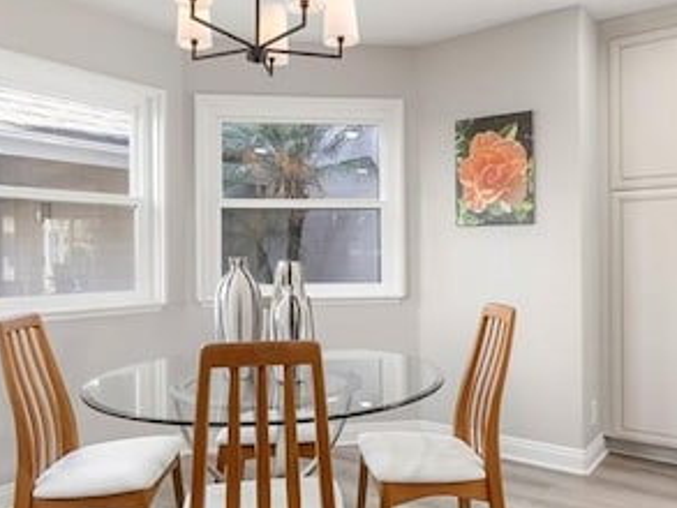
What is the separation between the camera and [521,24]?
3.33m

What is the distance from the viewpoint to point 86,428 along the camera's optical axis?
3.12 m

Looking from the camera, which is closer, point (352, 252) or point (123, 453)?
point (123, 453)

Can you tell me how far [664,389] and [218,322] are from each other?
7.92ft

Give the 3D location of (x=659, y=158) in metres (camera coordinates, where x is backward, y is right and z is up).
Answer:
(-3.19, 1.71, 0.50)

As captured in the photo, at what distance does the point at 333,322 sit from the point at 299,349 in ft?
7.57

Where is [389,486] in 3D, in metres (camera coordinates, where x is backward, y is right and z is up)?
(-1.89, 0.16, -0.73)

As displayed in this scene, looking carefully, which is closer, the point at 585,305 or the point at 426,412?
the point at 585,305

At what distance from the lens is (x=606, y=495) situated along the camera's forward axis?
2.80m

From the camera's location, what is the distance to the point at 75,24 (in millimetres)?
3129

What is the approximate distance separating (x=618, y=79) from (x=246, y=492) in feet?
9.53

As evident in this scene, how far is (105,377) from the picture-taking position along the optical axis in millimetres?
2251

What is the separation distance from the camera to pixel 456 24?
3398 millimetres

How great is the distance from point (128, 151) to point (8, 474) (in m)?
1.71

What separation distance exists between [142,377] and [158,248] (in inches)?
52.3

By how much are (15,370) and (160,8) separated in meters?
2.02

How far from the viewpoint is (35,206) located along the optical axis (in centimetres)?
304

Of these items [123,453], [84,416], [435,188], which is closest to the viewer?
[123,453]

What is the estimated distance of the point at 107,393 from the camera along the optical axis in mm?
1983

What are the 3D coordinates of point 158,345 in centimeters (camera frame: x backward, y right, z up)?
(-343, -99, -51)

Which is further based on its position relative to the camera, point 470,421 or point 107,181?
point 107,181

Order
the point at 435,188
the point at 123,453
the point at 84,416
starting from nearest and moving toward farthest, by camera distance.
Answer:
the point at 123,453 < the point at 84,416 < the point at 435,188

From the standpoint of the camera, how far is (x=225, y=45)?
11.9ft
